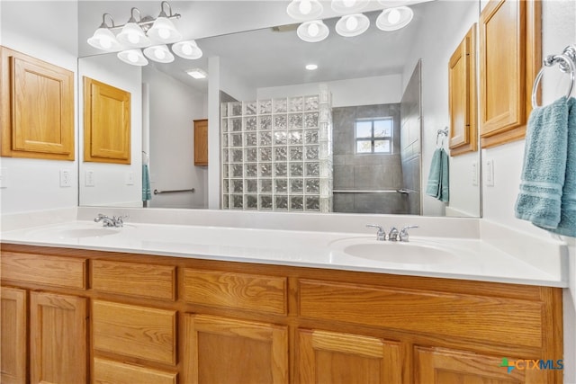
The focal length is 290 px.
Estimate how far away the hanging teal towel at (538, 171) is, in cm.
70.8
